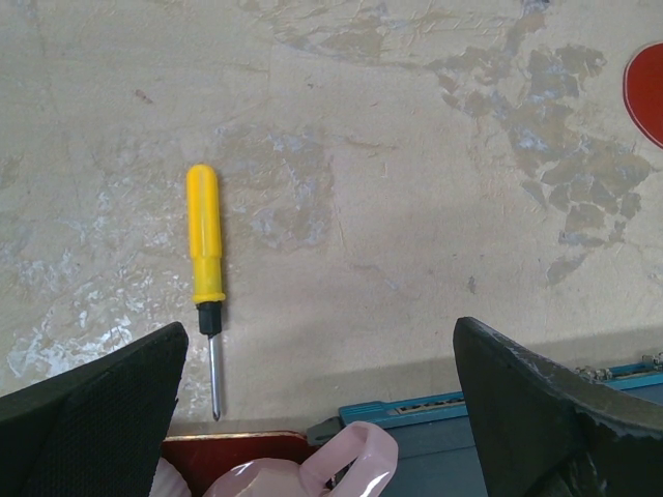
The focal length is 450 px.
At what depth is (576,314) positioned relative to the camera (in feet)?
0.941

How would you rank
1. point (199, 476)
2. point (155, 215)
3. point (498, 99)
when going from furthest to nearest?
point (498, 99), point (155, 215), point (199, 476)

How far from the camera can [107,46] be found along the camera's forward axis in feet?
0.929

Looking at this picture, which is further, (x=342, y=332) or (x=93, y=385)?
(x=342, y=332)

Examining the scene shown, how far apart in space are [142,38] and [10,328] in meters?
0.192

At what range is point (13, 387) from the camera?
254 millimetres

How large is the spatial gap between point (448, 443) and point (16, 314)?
0.827 ft

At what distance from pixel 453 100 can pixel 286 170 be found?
12.2 centimetres

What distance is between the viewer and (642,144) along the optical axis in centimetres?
30.6

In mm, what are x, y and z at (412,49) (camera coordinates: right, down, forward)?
(55, -135, 300)

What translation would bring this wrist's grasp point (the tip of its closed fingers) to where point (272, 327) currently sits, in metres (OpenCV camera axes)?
(-0.032, 0.021, 0.122)

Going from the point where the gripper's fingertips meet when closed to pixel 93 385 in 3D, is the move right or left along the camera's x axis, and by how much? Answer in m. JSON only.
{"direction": "left", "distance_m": 0.047}

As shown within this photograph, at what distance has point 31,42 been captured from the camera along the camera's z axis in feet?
0.918

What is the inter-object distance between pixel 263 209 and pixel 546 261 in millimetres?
188

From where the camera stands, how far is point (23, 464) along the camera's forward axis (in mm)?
73

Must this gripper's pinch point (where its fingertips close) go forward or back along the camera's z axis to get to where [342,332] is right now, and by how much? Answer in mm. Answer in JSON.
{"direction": "forward", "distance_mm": 125}

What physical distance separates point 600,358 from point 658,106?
187 mm

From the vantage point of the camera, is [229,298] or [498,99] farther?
[498,99]

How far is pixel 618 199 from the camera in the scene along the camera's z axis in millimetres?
299

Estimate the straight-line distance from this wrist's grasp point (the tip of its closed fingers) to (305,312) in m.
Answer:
0.126

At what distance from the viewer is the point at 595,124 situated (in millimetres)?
305

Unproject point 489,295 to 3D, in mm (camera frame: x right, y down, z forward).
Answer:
(102, 30, 283)

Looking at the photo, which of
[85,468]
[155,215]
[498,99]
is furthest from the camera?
[498,99]

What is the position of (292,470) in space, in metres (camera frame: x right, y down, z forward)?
(-0.019, 0.109, 0.216)

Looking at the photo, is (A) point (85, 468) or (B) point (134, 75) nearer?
(A) point (85, 468)

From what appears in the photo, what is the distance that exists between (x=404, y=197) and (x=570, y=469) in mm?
226

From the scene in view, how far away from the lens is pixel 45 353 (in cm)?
25.8
